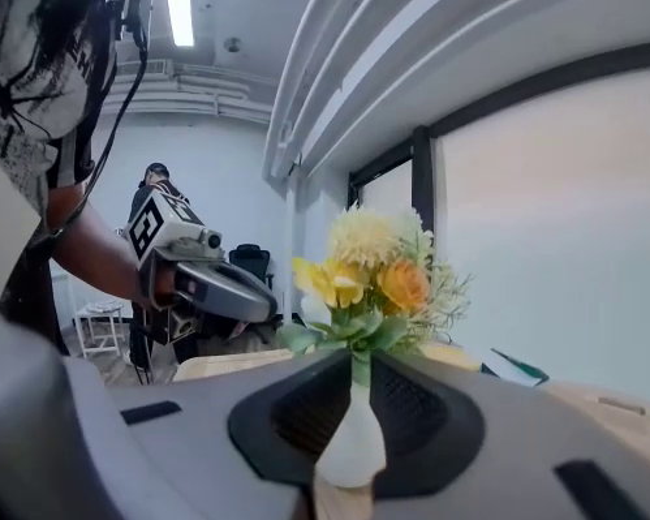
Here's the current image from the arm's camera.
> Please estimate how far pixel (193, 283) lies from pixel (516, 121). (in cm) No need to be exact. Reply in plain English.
The segment joining pixel (193, 283) and pixel (516, 121) has a length of 113 cm.
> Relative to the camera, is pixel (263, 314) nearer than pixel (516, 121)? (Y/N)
Y
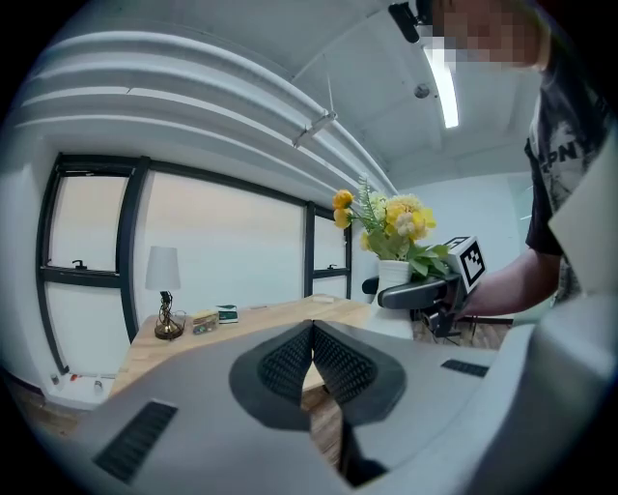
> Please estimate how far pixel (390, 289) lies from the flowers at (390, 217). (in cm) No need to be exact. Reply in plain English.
The segment joining pixel (390, 289) and the flowers at (390, 217) has a length of 11 cm.
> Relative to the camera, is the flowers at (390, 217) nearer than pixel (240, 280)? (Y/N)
Y
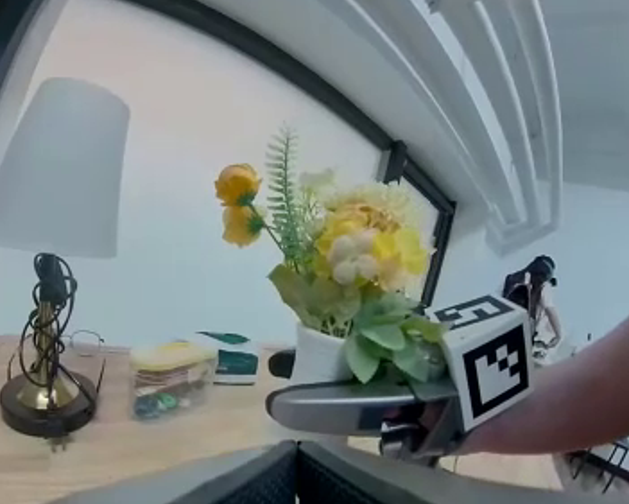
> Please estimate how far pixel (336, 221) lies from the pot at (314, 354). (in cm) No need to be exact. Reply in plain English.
The segment joining pixel (336, 221) and the pot at (314, 354) has a length of 9 cm.
